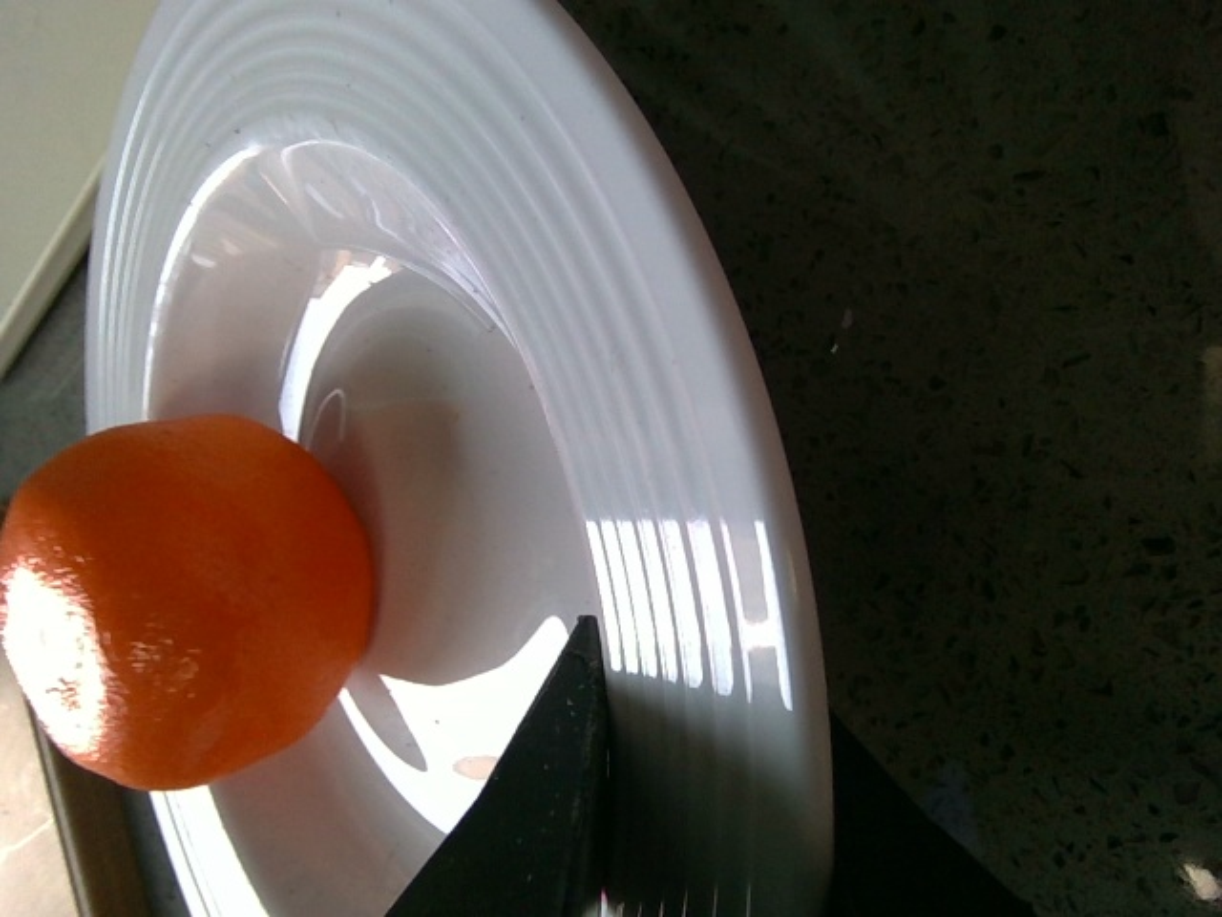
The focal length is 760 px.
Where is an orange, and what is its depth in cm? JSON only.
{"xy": [188, 568], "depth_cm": 12.7}
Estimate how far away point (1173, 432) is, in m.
0.09
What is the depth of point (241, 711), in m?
0.14
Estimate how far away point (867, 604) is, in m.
0.11
